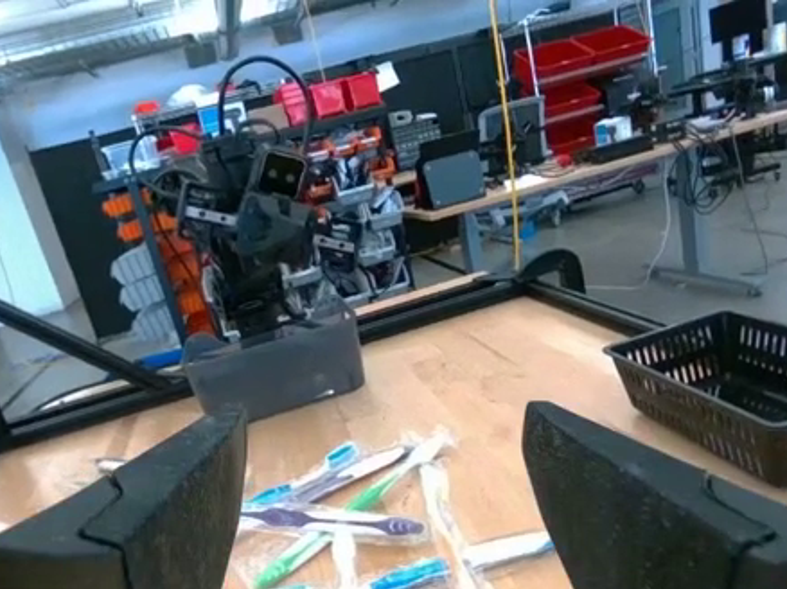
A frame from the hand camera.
[INFO] the black basket seen at <778, 394> L/R: right
[INFO] Gripper-view vertical move to the pale toothbrush seen at <344, 457>: down
